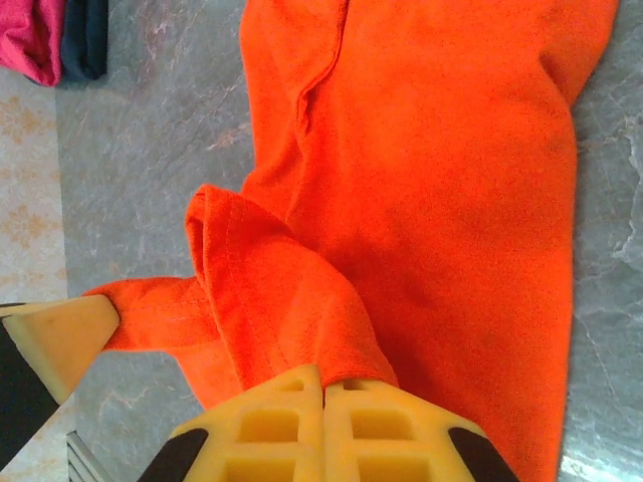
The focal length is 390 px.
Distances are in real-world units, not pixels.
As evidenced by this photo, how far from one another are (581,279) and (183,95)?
28.3cm

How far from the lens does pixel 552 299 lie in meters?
0.135

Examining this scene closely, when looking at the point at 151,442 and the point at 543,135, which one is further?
the point at 151,442

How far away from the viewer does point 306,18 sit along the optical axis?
18.4 cm

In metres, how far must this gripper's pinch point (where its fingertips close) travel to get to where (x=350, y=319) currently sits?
0.018

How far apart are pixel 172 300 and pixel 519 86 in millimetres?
149

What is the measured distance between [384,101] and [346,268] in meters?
0.075

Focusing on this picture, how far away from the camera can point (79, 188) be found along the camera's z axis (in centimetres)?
46.8

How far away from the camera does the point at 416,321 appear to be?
0.165m

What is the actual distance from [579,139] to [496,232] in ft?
0.135

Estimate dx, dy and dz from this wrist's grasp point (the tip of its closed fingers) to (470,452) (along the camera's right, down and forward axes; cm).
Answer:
(2.1, -0.4, -3.7)

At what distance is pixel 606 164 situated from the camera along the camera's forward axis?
128 mm

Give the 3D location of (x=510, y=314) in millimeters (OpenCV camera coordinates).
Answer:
(68, 28, 143)

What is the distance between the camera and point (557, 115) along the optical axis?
123 millimetres

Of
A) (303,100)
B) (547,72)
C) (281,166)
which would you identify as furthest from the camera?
(281,166)

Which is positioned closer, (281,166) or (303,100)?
(303,100)

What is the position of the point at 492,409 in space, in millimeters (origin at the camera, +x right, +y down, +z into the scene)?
(64, 66, 150)

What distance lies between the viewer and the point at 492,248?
0.143 metres

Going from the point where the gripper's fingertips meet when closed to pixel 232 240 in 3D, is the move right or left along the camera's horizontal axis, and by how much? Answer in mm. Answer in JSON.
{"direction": "left", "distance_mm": 35}

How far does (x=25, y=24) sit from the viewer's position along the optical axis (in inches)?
14.22

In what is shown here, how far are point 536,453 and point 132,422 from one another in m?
0.415

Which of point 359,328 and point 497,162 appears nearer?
point 359,328

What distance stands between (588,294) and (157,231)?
0.318m

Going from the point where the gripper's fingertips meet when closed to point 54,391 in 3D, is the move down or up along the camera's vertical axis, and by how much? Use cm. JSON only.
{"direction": "down", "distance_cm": 1.9}

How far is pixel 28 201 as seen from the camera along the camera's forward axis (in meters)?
0.538

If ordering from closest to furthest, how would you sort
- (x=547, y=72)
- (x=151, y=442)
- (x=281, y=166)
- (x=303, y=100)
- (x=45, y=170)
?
(x=547, y=72), (x=303, y=100), (x=281, y=166), (x=151, y=442), (x=45, y=170)

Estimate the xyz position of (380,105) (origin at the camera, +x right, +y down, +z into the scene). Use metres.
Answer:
(0.023, -0.055, 0.163)
